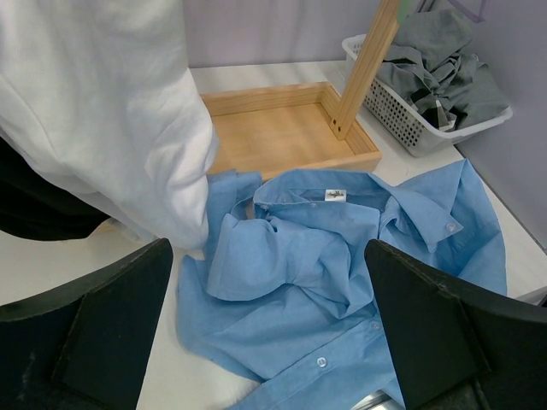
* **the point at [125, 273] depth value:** 10.3 centimetres
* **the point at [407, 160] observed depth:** 72.4 centimetres
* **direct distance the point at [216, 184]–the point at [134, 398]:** 42.8 centimetres
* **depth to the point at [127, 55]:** 36.0 centimetres
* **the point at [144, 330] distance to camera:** 11.8 centimetres
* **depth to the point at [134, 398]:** 11.1 centimetres
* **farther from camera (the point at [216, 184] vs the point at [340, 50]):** The point at [340, 50]
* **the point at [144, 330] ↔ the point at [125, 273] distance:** 2.8 centimetres
